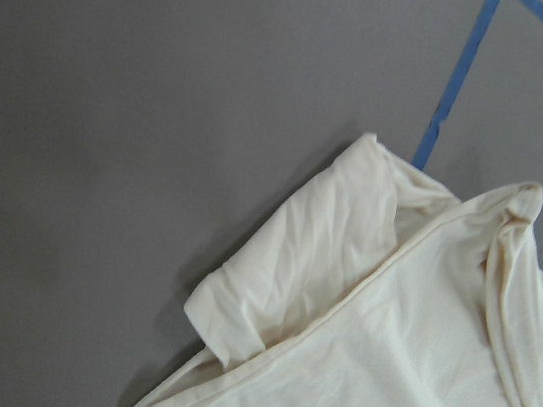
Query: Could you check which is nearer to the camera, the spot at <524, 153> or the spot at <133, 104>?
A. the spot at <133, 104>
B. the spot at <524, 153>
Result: A
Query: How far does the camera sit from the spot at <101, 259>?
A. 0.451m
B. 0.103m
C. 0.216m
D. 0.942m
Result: C
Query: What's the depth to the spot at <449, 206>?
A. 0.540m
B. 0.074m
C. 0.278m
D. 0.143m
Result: C
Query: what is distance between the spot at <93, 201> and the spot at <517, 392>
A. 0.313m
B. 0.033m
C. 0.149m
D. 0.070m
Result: A
